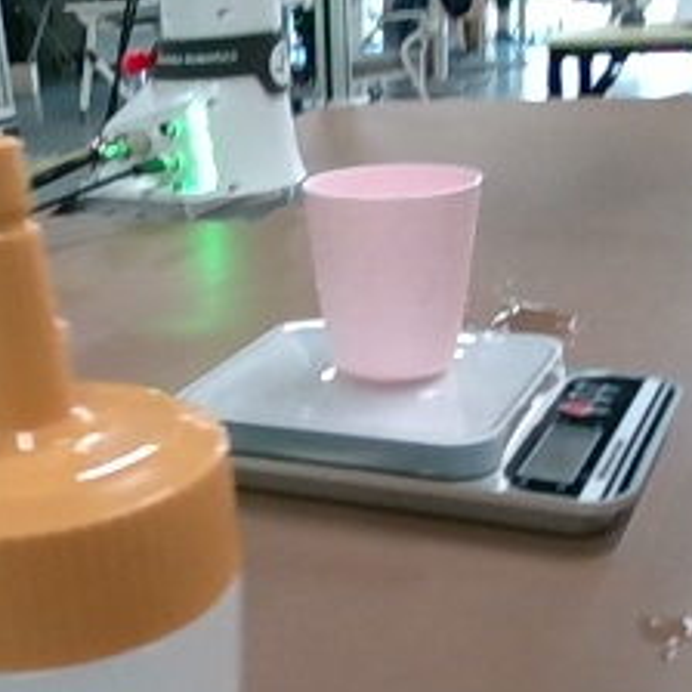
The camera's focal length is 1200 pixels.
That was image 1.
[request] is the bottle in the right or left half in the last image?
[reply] left
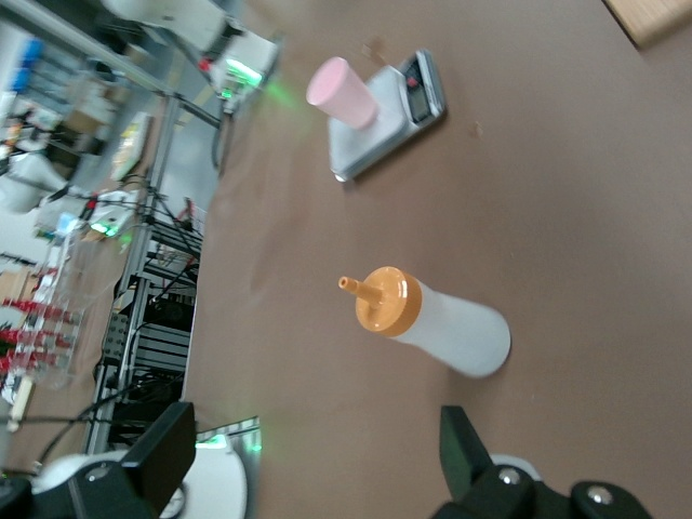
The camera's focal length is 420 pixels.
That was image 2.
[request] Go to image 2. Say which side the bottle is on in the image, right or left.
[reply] right
